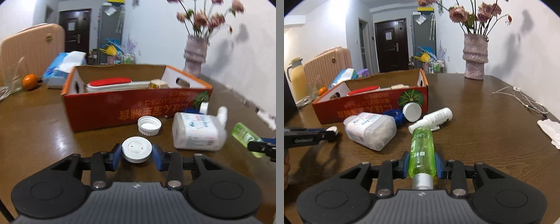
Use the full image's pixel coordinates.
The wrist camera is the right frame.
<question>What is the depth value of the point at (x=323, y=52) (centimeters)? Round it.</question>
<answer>50</answer>
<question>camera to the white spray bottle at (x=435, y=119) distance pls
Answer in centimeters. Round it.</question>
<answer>25</answer>
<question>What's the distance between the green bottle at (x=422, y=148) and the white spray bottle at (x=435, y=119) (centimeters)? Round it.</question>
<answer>12</answer>
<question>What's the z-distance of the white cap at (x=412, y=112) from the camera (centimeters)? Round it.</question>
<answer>28</answer>
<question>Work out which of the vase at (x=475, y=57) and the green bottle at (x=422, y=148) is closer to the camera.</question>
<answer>green bottle</answer>
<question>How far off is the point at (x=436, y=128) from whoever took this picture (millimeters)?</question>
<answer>254</answer>
